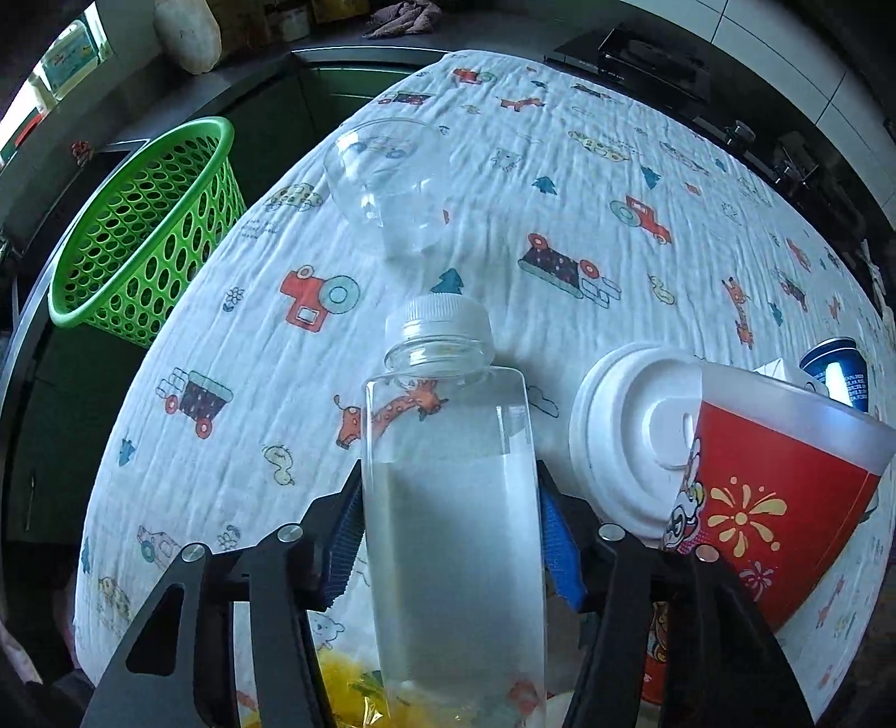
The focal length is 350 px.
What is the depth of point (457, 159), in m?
0.192
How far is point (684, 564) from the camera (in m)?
0.062
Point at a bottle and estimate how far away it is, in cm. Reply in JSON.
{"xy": [446, 430], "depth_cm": 10.5}
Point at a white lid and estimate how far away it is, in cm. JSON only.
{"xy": [434, 314], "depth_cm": 11.2}
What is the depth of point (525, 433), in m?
0.105
